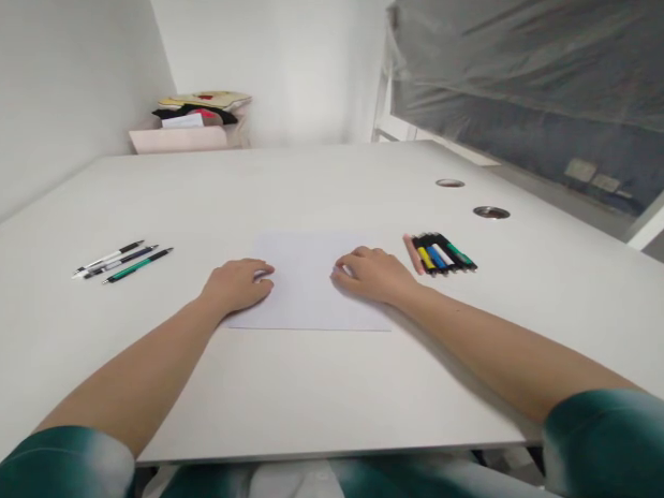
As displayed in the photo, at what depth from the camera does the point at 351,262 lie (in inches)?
20.23

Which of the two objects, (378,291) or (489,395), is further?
(378,291)

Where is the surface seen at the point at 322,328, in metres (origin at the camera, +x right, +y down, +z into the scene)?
(-0.014, 0.134, 0.420)

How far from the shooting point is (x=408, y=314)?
0.415 meters

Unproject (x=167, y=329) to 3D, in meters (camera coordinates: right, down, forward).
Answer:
(-0.182, 0.118, 0.341)

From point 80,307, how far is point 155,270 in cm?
13.5

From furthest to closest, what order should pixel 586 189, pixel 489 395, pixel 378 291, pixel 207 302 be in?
pixel 586 189 > pixel 378 291 > pixel 207 302 > pixel 489 395

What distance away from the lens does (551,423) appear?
0.297 m

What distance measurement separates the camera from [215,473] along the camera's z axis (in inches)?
12.42

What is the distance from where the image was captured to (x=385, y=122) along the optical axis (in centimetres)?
196.6

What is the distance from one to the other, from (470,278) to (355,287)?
0.189m

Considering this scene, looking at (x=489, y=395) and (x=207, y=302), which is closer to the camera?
(x=489, y=395)

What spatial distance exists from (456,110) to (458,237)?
92.8 cm

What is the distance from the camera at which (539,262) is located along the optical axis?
57.4 cm

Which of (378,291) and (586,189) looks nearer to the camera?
(378,291)

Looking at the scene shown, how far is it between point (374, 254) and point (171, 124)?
5.515ft

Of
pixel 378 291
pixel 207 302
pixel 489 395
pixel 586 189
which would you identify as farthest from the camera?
pixel 586 189

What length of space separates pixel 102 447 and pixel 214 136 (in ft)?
5.097

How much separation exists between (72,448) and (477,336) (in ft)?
1.237

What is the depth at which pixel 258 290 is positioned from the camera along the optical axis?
1.486ft

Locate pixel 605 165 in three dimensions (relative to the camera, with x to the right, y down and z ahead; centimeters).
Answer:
(57.0, -23.3, 80.8)

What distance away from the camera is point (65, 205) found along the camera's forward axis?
0.737 m

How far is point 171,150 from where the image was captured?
4.759 ft
